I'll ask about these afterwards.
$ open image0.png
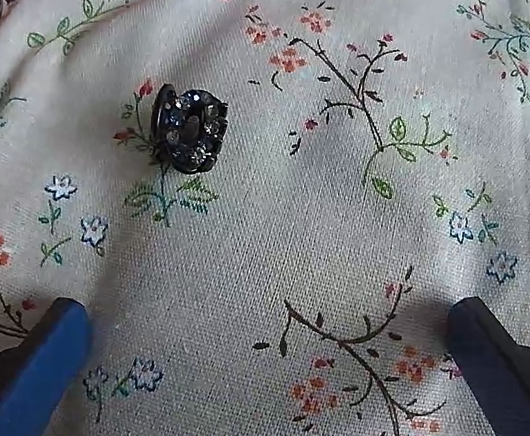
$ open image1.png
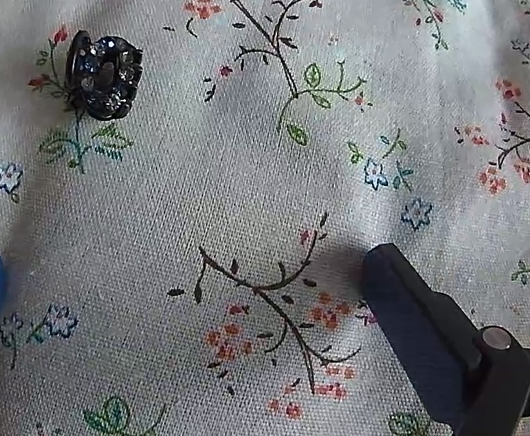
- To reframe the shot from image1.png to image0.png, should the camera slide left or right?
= left
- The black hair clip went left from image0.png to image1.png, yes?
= yes
